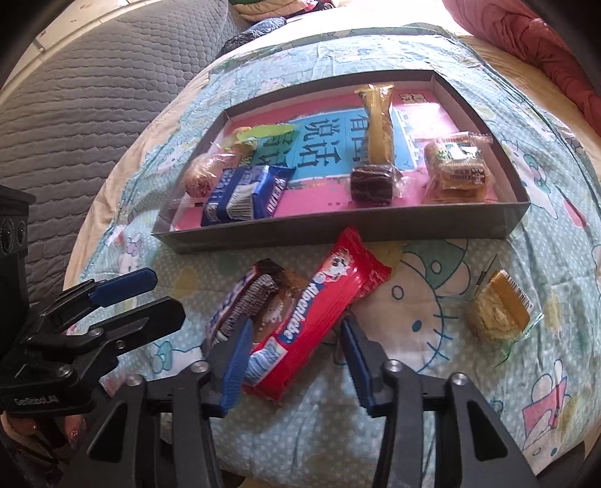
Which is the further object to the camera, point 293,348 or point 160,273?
point 160,273

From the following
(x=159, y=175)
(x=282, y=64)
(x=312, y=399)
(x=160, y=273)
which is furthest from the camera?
(x=282, y=64)

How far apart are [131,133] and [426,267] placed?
0.805 meters

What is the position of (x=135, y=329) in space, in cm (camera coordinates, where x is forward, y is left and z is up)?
(8.4, 7.5, -3.1)

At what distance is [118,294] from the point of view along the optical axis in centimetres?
13.8

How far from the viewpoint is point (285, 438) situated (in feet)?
0.359

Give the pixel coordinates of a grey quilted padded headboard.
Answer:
(75, 113)

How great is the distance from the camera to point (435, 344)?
108 millimetres

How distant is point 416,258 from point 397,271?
0.050ft

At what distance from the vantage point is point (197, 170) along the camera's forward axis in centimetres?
19.8

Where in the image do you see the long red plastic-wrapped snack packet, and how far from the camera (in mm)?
[319,315], 113 mm

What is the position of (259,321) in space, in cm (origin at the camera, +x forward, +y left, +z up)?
(13.7, 2.3, -3.6)

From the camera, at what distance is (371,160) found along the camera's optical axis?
5.88 inches

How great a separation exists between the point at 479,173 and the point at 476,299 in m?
0.078

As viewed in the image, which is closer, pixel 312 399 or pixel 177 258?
pixel 312 399

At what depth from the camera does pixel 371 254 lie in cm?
13.9

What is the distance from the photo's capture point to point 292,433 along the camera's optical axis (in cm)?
11.0

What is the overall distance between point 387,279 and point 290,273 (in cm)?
6.2

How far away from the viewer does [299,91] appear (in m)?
0.244
